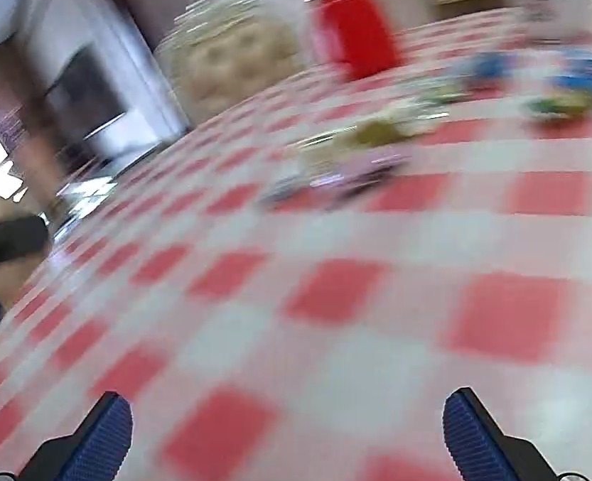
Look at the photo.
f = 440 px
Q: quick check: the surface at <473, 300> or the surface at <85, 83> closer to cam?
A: surface at <473, 300>
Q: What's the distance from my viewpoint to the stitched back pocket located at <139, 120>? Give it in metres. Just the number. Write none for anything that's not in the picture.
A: none
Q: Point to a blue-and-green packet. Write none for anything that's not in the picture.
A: <581, 85>
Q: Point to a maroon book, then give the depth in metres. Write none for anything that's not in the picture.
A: none
